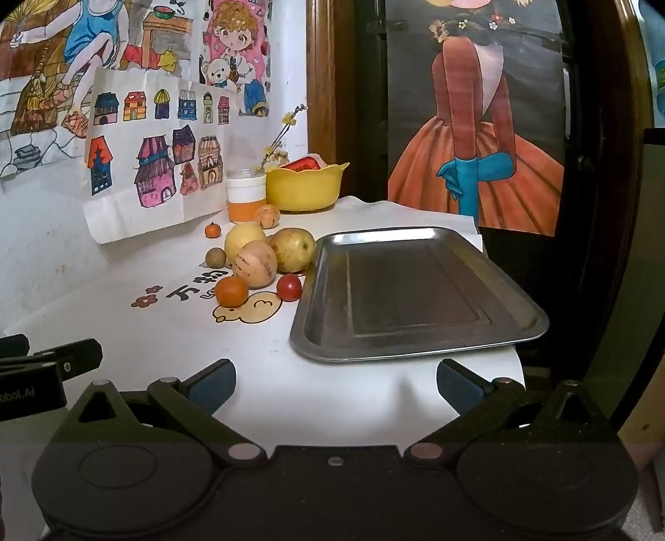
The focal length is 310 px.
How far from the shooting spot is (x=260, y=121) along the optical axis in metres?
0.651

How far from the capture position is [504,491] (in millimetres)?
40

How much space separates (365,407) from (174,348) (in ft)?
0.506

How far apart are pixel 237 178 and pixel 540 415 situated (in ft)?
1.942

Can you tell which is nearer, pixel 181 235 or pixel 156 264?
pixel 156 264

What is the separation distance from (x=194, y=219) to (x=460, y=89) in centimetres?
83.2

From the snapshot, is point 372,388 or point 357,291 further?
point 357,291

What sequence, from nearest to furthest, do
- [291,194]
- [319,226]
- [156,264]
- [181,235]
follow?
1. [156,264]
2. [181,235]
3. [319,226]
4. [291,194]

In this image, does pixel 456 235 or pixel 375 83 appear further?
pixel 375 83

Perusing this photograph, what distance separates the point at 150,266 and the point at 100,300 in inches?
4.17

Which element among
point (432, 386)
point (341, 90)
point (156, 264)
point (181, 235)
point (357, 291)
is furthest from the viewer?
point (341, 90)

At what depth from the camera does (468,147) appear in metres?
0.826

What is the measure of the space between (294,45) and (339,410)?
2.866ft

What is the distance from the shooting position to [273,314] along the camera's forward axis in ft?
0.892

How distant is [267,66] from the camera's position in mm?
613

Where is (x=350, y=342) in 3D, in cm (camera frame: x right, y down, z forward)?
(1.1, 4.1, 22.9)

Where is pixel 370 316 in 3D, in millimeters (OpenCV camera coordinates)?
(29, 25, 263)

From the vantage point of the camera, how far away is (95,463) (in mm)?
40

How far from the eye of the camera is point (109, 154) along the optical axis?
31.8 centimetres

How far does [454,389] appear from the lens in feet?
0.360

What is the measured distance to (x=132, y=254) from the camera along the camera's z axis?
39.5cm

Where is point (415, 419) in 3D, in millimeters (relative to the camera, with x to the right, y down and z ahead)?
(44, 74, 160)

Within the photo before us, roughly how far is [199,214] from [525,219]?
937 mm
